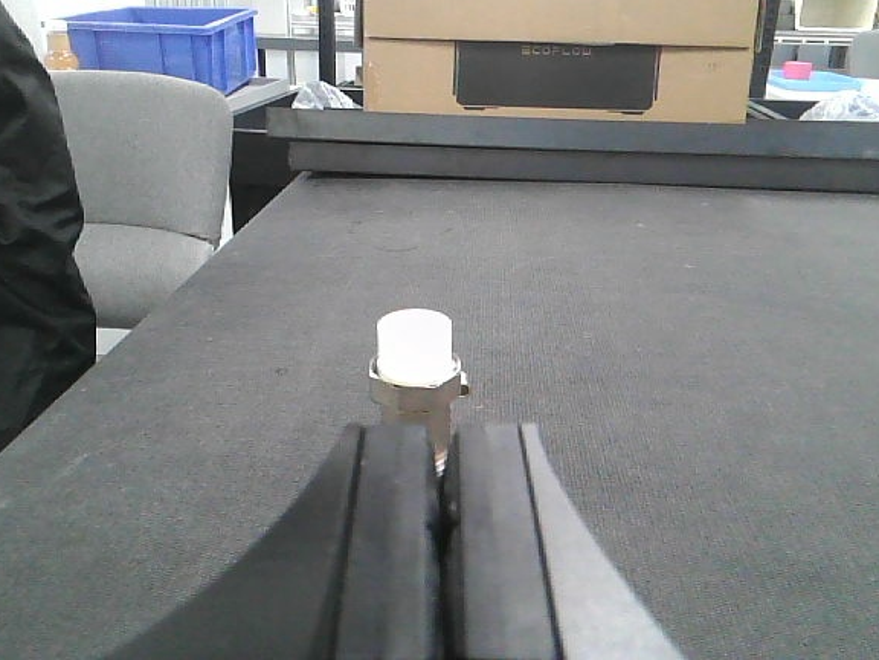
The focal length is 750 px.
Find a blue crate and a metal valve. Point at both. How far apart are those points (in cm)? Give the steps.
Blue crate: pixel (162, 40), depth ≈ 156.2 cm
Metal valve: pixel (414, 362), depth ≈ 31.2 cm
Difference in the image plane ≈ 73.1 cm
Depth difference = 156.2 - 31.2 = 125.0 cm
Straight-line distance = √(difference in the image plane² + depth difference²) = √(73.1² + 125.0²) = 144.8 cm
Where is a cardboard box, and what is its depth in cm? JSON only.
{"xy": [560, 22], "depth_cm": 90.6}
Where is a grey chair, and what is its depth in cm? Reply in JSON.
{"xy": [141, 185], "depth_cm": 124.2}
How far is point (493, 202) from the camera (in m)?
0.81
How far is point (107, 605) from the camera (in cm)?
28.8
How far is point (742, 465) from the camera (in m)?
0.38
